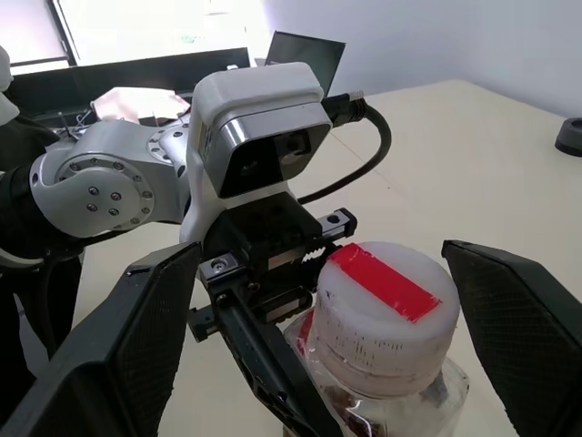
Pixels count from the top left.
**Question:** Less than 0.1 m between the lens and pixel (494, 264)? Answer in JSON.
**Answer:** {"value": true}

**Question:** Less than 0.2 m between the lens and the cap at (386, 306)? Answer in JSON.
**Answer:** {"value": true}

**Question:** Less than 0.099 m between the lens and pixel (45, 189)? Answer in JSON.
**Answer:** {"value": false}

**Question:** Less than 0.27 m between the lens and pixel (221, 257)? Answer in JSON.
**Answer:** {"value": true}

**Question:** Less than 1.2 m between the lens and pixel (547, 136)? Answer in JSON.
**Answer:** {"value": true}

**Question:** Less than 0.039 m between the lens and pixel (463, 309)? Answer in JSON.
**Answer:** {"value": false}

